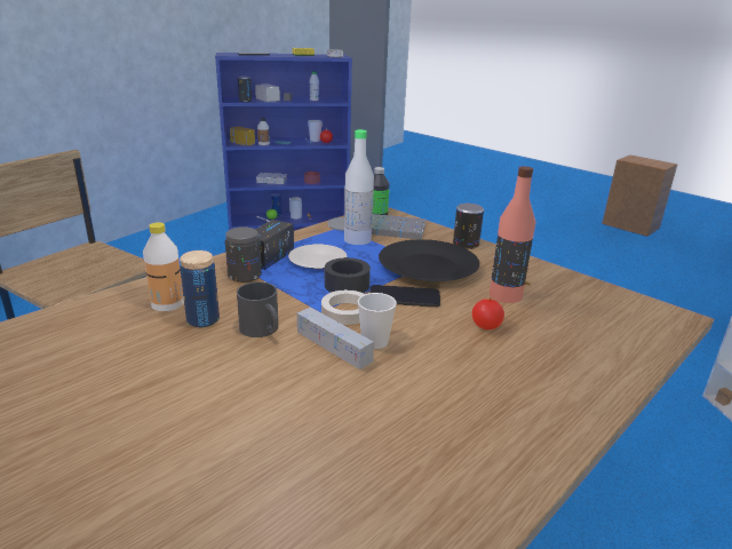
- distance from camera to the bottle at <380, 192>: 1.70 m
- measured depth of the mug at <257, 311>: 1.09 m
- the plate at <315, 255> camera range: 1.46 m
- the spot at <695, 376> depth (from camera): 2.44 m
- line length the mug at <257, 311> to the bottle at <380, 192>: 0.74 m
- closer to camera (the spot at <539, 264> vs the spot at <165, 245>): the spot at <165, 245>
